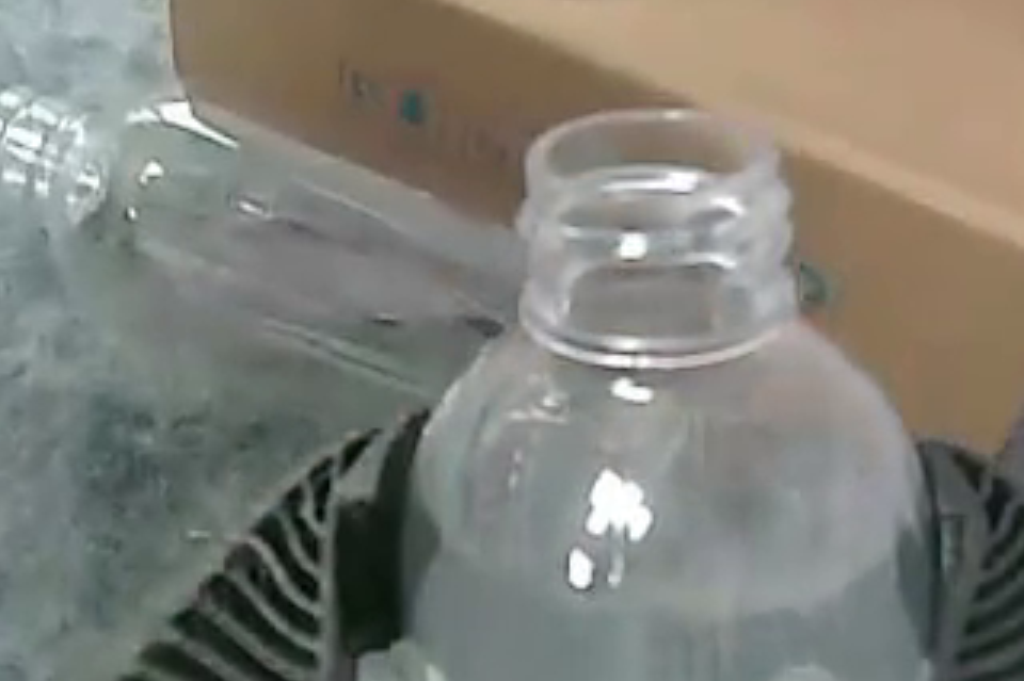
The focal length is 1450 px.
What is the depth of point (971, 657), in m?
0.10
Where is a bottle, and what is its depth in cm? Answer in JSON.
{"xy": [670, 525], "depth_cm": 11.6}
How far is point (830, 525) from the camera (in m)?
0.12
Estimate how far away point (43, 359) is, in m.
0.23
